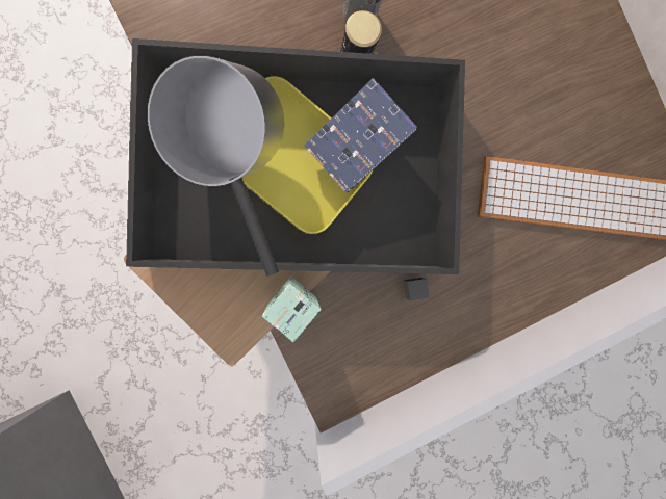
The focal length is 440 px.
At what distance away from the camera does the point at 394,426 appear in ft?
2.660

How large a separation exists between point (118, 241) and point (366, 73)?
1.060 m

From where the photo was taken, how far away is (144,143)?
821 millimetres

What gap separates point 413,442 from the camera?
747 millimetres

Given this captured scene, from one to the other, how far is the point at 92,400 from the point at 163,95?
1202 millimetres

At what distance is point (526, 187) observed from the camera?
3.101ft

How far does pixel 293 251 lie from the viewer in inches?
36.10

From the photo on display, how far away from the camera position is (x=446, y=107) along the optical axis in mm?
890

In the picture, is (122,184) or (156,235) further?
(122,184)

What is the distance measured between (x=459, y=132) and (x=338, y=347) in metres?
0.491

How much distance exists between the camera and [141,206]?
81.3cm

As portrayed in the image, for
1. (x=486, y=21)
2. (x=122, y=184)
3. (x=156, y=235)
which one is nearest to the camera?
(x=156, y=235)

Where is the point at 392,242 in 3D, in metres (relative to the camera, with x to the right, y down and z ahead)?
(0.126, -0.014, 0.934)

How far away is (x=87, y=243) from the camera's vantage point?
1491 millimetres

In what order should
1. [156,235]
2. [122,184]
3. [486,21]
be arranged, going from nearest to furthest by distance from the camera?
1. [156,235]
2. [486,21]
3. [122,184]

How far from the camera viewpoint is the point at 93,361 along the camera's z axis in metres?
1.494

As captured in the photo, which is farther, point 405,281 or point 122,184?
point 122,184

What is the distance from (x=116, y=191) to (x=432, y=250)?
3.651ft

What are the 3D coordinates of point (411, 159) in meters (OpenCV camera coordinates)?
(0.166, -0.190, 0.936)

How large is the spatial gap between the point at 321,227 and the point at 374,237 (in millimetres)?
114

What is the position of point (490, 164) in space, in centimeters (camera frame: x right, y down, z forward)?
(33.4, -18.0, 93.8)

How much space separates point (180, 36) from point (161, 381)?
3.637ft
